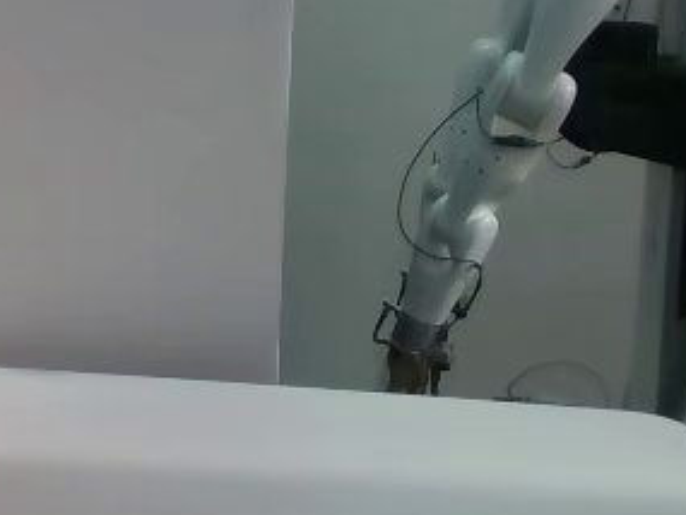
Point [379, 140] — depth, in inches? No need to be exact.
I'd say 91 in.
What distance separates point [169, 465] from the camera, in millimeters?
About 611 mm from the camera.
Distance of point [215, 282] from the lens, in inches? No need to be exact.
Approximately 31 in.
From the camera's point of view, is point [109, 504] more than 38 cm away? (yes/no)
yes
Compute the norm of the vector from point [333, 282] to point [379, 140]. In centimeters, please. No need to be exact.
That's roughly 24 cm.
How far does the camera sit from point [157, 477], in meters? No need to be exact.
Maybe 0.60 m.
